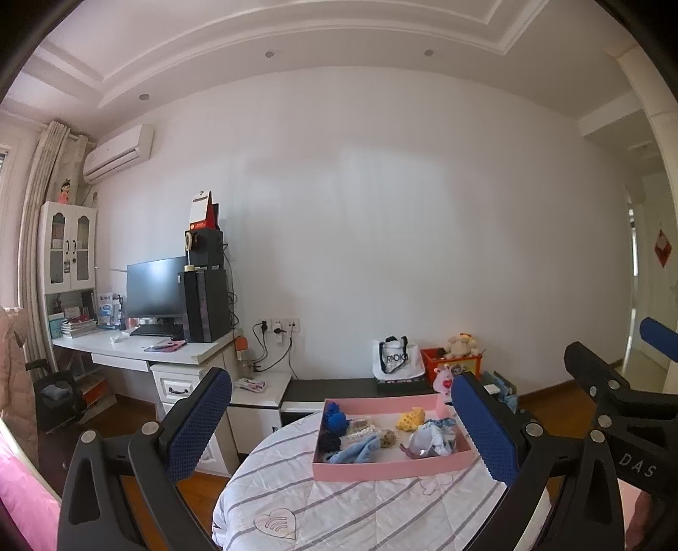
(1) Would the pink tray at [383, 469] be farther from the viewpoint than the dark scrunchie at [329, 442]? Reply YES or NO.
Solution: NO
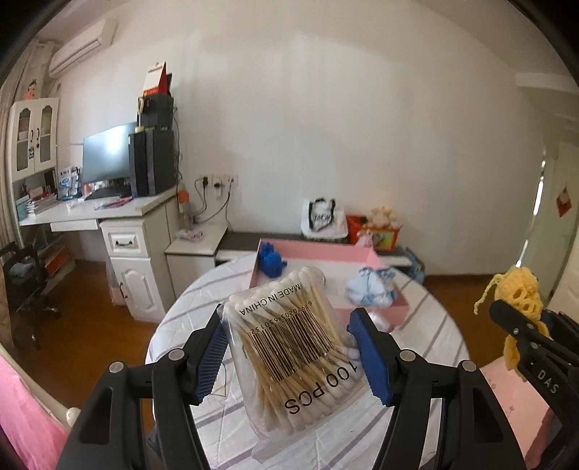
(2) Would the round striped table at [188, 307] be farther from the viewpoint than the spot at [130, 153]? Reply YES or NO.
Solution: NO
